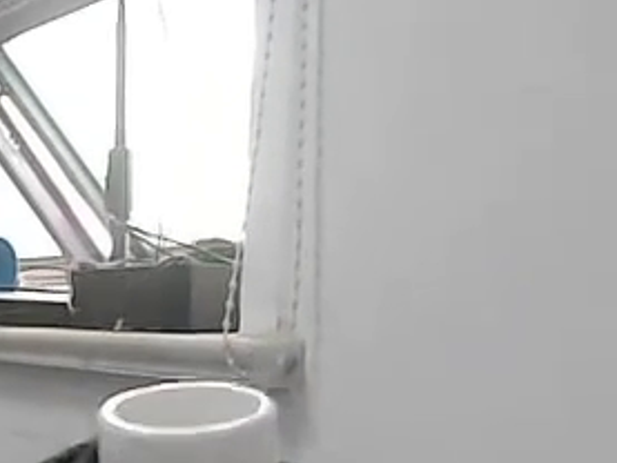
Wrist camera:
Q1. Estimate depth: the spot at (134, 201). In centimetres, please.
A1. 105.8cm

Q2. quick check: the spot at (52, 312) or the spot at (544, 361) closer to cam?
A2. The spot at (544, 361)

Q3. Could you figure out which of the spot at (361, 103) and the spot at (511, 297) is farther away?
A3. The spot at (361, 103)

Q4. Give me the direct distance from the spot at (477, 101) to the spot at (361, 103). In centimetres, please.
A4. 9.4cm

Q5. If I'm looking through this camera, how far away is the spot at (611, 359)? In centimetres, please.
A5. 53.2cm

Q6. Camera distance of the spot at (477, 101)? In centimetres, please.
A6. 61.0cm

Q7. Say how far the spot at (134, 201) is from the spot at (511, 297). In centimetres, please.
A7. 56.8cm

